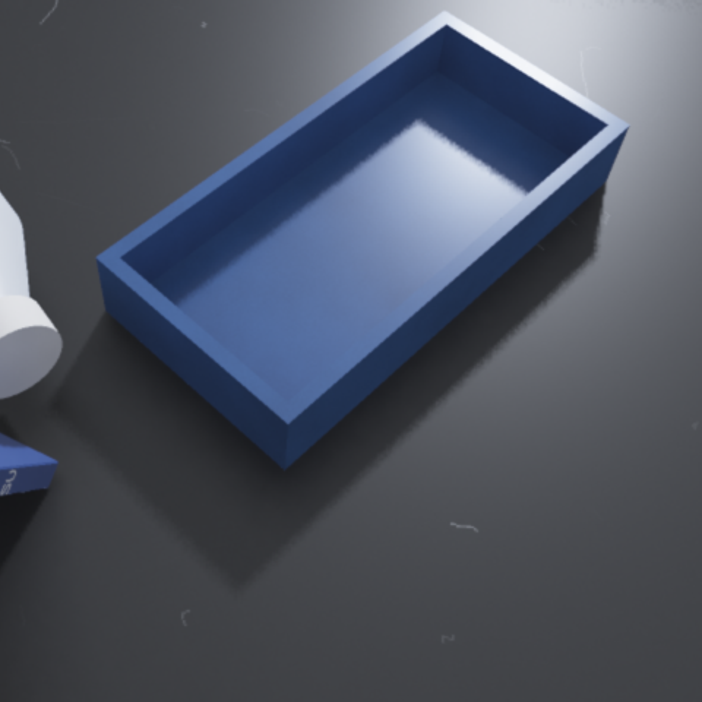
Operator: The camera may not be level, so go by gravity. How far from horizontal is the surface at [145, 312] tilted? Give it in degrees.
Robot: 89
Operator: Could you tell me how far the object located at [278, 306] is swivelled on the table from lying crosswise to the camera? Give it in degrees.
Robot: 48
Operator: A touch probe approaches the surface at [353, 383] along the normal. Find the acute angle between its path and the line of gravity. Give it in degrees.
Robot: 90
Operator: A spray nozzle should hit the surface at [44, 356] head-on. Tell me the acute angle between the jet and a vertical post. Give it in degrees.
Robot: 90
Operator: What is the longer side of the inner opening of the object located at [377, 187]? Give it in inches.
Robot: 6
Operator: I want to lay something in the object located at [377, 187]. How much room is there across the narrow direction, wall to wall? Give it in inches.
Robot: 3
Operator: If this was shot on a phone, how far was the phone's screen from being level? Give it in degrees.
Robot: 34
